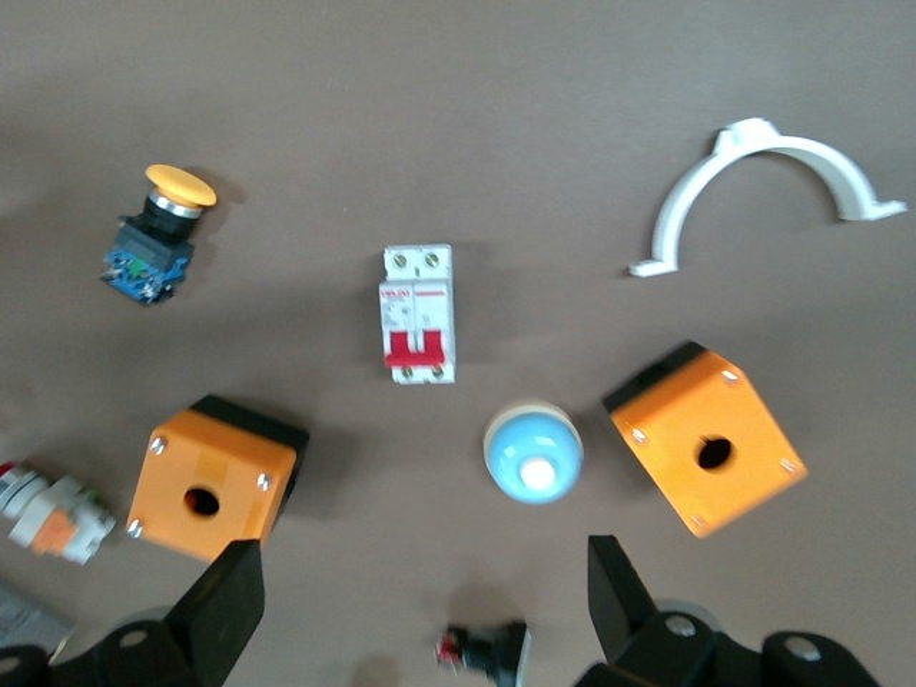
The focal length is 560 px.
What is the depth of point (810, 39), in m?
0.308
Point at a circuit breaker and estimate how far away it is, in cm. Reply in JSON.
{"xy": [415, 292], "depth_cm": 28.6}
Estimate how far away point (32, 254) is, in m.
0.351
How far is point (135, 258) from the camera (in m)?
0.314
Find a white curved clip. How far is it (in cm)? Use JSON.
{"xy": [749, 136], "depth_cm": 30.9}
